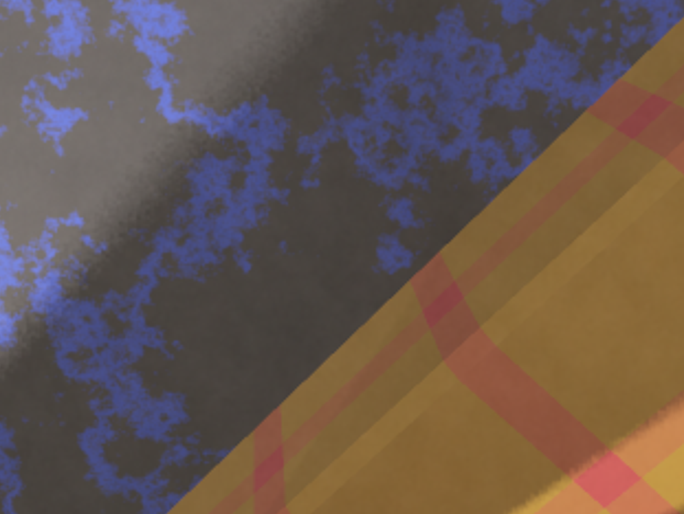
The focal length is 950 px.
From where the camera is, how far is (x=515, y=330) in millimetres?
105

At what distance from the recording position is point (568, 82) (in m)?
0.88

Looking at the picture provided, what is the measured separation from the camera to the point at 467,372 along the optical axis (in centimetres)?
10.6

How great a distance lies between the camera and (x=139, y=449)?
97.3 cm

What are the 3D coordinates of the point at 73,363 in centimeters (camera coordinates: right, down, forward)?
(-26.9, 10.7, 93.4)

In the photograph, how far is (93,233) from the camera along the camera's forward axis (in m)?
0.89

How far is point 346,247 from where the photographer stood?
918 mm

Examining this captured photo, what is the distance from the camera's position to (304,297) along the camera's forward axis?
93.1 cm

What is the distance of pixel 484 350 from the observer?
0.347ft

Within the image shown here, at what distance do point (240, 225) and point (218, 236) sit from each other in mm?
24

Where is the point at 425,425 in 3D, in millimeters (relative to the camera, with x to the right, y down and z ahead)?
(9, 19, 108)

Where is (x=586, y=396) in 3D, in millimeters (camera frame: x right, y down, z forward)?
(27, 16, 108)

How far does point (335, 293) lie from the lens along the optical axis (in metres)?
0.93
